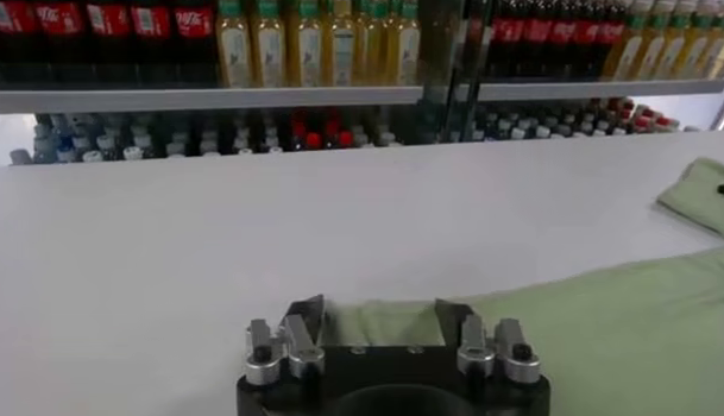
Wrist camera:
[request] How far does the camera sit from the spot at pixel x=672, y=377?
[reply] about 208 mm
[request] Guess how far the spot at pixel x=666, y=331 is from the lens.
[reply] about 236 mm
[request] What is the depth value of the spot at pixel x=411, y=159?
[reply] about 404 mm
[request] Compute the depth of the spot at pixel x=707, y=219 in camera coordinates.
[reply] about 352 mm
